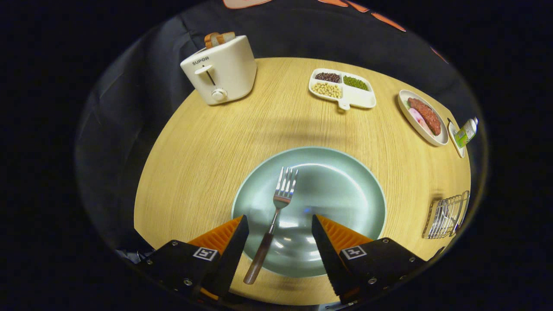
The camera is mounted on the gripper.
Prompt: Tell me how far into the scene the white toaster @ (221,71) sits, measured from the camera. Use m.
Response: approximately 0.201m

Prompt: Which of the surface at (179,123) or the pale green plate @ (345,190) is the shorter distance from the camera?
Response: the pale green plate @ (345,190)

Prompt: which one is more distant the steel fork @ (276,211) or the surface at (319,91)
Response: the surface at (319,91)

